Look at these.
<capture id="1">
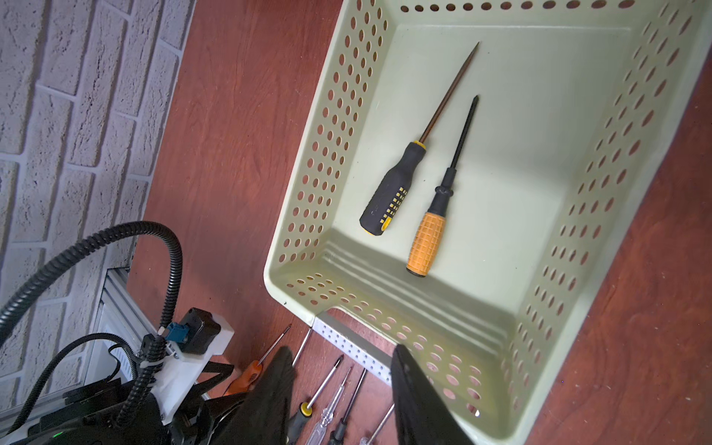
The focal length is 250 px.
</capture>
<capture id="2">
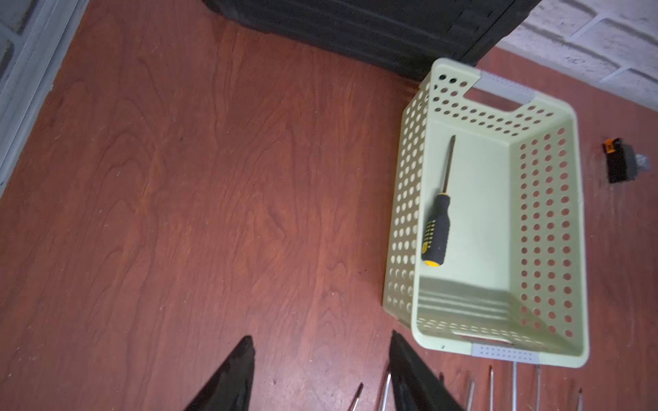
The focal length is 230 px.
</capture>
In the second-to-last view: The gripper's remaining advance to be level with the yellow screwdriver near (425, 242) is 13.1 cm.
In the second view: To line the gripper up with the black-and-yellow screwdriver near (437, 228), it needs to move 14.8 cm right.
